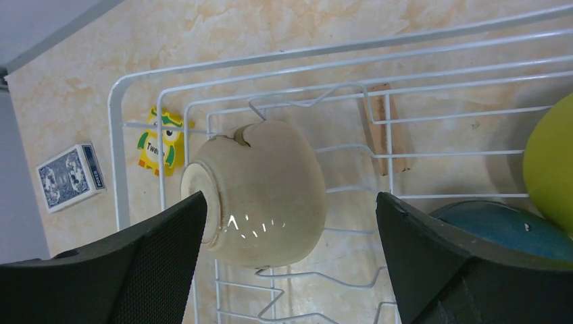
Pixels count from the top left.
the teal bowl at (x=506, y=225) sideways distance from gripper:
Right by 13.6 cm.
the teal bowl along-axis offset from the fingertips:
0.6 cm.
